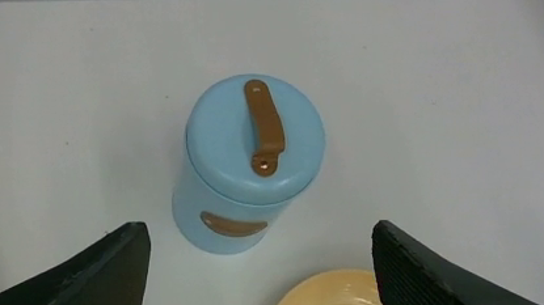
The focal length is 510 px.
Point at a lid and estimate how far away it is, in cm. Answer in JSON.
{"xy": [256, 155], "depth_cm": 36.9}
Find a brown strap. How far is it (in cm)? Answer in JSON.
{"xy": [260, 101], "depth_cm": 38.9}
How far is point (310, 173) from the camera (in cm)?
38.3
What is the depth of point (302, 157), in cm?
38.3
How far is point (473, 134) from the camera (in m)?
0.655
